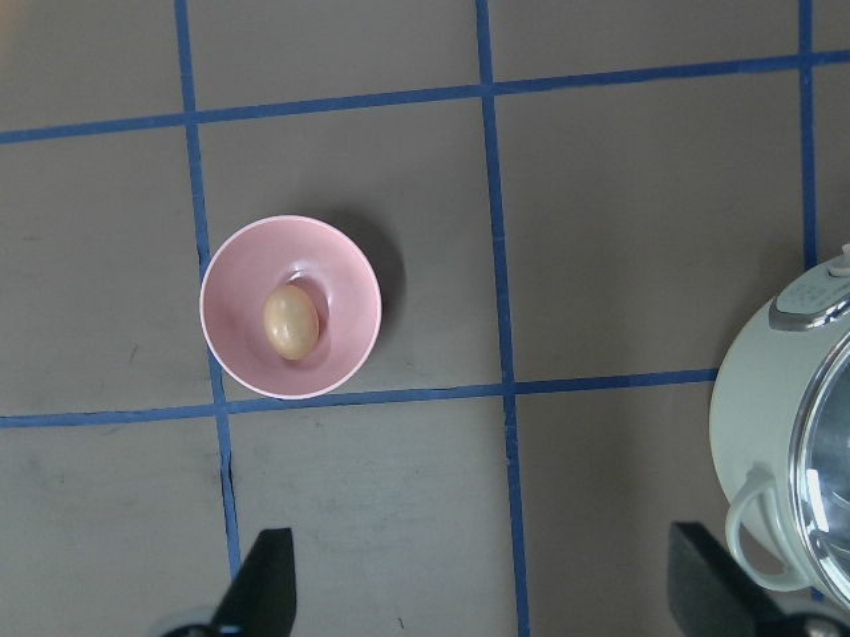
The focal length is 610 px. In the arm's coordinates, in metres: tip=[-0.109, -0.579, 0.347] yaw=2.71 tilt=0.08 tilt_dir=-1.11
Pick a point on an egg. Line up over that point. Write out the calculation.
Egg: at (290, 319)
Going straight down, the gripper lands at: (471, 368)
Error right in the image ≈ -0.139 m
Error up in the image ≈ 0.043 m
Image right, in the arm's axes = (cos(yaw), sin(yaw)) = (cos(2.71), sin(2.71)) = (-0.908, 0.418)
Image up, in the arm's axes = (-sin(yaw), cos(yaw)) = (-0.418, -0.908)
Move = error right × image right + error up × image up = -0.139 × (-0.908, 0.418) + 0.043 × (-0.418, -0.908) = (0.108, -0.097) m
Goal = tip + move = (-0.109, -0.579) + (0.108, -0.097) = (-0.001, -0.676) m
Distance to move = √(0.108² + (-0.097)²) = 0.145 m
Lined up before the move (within 0.02 m)? 0.145 ≥ 0.02, so no
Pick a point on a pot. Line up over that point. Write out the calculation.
Pot: at (780, 398)
Going straight down, the gripper lands at: (471, 368)
Error right in the image ≈ 0.194 m
Error up in the image ≈ -0.005 m
Image right, in the arm's axes = (cos(yaw), sin(yaw)) = (cos(2.71), sin(2.71)) = (-0.908, 0.418)
Image up, in the arm's axes = (-sin(yaw), cos(yaw)) = (-0.418, -0.908)
Move = error right × image right + error up × image up = 0.194 × (-0.908, 0.418) + (-0.005) × (-0.418, -0.908) = (-0.174, 0.086) m
Goal = tip + move = (-0.109, -0.579) + (-0.174, 0.086) = (-0.283, -0.493) m
Distance to move = √((-0.174)² + 0.086²) = 0.194 m
Lined up before the move (within 0.02 m)? 0.194 ≥ 0.02, so no
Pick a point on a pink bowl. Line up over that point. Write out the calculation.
Pink bowl: at (299, 251)
Going straight down, the gripper lands at: (471, 368)
Error right in the image ≈ -0.136 m
Error up in the image ≈ 0.096 m
Image right, in the arm's axes = (cos(yaw), sin(yaw)) = (cos(2.71), sin(2.71)) = (-0.908, 0.418)
Image up, in the arm's axes = (-sin(yaw), cos(yaw)) = (-0.418, -0.908)
Move = error right × image right + error up × image up = -0.136 × (-0.908, 0.418) + 0.096 × (-0.418, -0.908) = (0.083, -0.144) m
Goal = tip + move = (-0.109, -0.579) + (0.083, -0.144) = (-0.026, -0.723) m
Distance to move = √(0.083² + (-0.144)²) = 0.166 m
Lined up before the move (within 0.02 m)? 0.166 ≥ 0.02, so no
